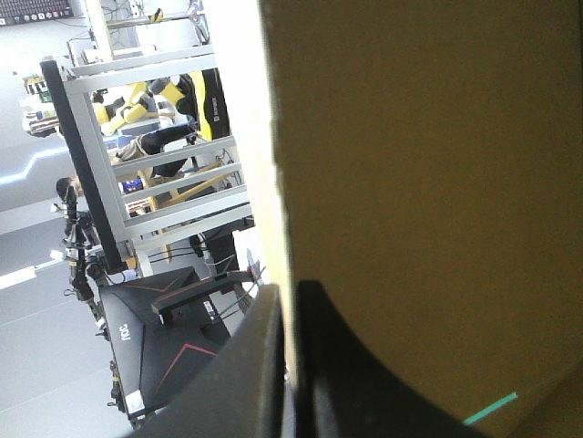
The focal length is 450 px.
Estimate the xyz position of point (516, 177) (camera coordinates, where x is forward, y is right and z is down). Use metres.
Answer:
(0.162, 0.082, -0.007)

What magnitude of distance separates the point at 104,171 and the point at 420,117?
199.7 cm

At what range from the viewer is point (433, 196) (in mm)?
148

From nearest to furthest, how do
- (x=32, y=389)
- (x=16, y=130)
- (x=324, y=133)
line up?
(x=324, y=133), (x=32, y=389), (x=16, y=130)

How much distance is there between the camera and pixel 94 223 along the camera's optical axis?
1.97 metres

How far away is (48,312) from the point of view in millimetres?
3832

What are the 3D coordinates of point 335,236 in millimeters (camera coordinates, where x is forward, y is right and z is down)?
(136, 14, 12)

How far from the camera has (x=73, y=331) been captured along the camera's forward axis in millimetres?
3611

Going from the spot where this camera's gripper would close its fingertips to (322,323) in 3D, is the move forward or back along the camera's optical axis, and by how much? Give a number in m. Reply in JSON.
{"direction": "back", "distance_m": 0.028}

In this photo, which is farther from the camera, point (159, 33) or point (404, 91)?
point (159, 33)

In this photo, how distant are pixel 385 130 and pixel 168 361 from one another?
5.346 feet

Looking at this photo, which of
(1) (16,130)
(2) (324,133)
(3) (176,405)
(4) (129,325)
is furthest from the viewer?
(1) (16,130)

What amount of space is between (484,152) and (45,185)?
18.443 feet

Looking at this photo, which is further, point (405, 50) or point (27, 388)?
point (27, 388)

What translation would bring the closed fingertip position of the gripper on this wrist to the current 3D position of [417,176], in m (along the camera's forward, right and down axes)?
(0.025, 0.040, -0.038)

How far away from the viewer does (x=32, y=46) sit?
4.86 m

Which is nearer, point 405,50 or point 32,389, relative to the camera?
point 405,50

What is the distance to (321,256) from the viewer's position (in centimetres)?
13.4

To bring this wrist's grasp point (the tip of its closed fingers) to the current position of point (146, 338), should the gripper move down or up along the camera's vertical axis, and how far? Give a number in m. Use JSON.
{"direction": "down", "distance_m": 0.494}

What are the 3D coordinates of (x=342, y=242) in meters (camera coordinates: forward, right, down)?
(0.137, 0.017, 0.014)

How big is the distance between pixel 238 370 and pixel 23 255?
17.173 feet

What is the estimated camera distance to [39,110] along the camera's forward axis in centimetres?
309.6

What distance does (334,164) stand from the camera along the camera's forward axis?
0.438 feet

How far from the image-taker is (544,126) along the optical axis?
0.17m

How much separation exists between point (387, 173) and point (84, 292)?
2.33 meters

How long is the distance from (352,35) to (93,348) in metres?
3.82

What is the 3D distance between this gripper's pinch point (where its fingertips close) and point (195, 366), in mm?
1578
